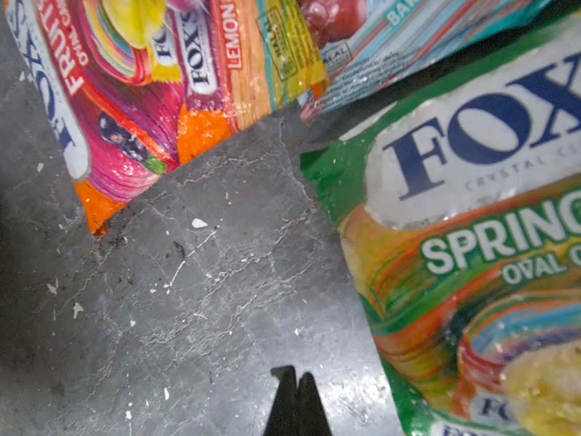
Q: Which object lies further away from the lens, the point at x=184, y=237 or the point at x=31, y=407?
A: point at x=31, y=407
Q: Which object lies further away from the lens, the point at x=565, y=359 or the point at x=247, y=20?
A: point at x=247, y=20
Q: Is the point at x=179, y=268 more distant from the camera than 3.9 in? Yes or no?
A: Yes.
